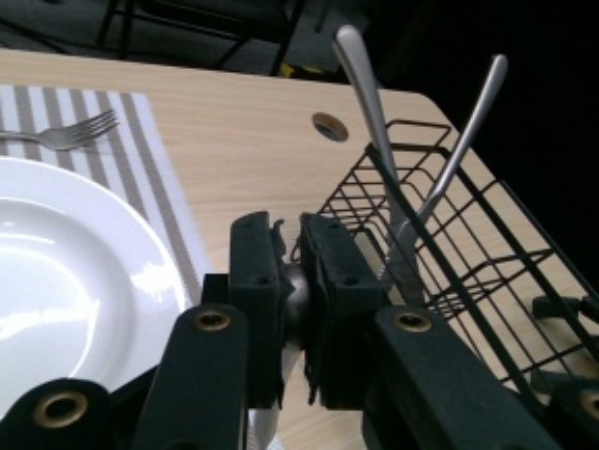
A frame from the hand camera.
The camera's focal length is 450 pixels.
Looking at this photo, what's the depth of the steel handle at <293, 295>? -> 9.2 cm
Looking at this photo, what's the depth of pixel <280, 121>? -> 50.4 cm
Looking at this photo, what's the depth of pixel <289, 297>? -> 9.2 cm
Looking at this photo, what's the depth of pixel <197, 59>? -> 162.9 cm
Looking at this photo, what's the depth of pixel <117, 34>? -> 152.5 cm
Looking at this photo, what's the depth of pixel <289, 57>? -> 194.2 cm
